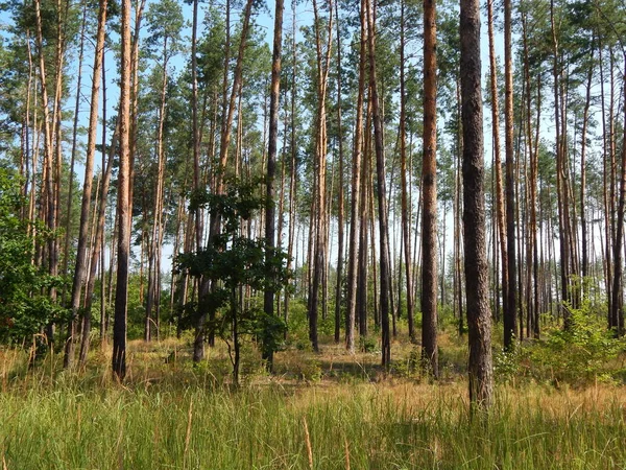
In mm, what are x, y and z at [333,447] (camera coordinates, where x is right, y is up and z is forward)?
(128, -1338, 2941)

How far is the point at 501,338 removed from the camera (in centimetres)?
1888

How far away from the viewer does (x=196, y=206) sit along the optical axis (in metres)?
8.82

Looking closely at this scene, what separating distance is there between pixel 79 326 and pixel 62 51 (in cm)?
1175

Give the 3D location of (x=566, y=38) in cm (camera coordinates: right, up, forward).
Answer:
(1120, 870, 2066)

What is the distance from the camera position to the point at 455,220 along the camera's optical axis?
103 feet

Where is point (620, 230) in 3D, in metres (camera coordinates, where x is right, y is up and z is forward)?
(11.31, 0.17, 17.19)

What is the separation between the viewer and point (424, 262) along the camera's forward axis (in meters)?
9.76

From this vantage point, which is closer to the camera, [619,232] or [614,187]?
[619,232]

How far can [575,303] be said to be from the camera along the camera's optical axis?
1988 centimetres

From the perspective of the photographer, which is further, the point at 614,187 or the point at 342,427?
the point at 614,187

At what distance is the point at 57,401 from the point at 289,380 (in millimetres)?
7902

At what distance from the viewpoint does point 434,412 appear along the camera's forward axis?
367cm

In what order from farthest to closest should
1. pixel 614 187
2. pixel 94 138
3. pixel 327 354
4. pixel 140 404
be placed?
pixel 614 187 > pixel 327 354 > pixel 94 138 > pixel 140 404

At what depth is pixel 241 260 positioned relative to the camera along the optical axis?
8.23 m

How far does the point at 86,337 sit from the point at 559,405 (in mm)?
13180

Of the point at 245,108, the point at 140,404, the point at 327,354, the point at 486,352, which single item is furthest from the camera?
the point at 245,108

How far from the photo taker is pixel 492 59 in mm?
15164

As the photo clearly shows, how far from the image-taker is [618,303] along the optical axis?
2006 cm

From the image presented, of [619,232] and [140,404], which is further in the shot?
[619,232]

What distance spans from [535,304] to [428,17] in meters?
16.7

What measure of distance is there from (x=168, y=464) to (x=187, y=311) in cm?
599

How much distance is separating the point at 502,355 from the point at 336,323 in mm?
10984
